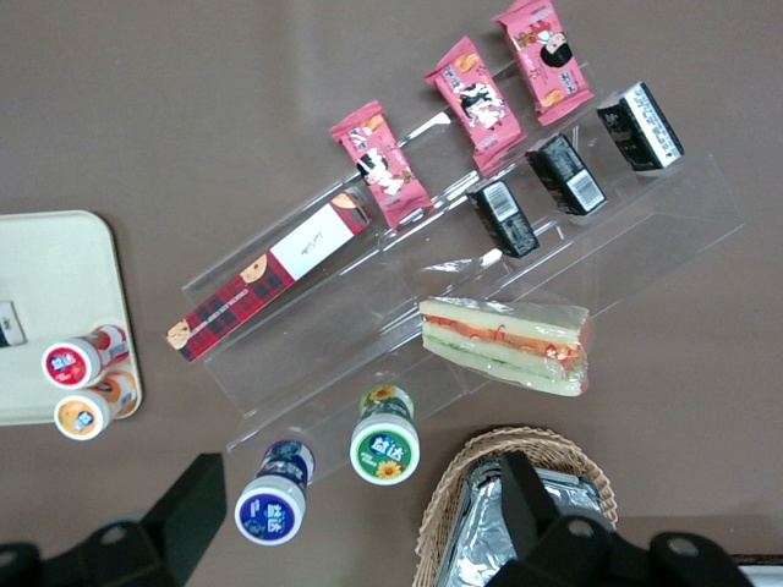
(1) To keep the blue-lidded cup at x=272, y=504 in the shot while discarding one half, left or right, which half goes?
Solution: right
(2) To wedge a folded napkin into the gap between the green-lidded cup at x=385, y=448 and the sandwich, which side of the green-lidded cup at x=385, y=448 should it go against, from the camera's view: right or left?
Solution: right
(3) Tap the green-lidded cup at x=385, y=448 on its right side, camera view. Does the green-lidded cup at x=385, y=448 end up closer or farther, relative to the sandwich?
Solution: farther
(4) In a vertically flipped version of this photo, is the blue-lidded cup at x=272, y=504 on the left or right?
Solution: left
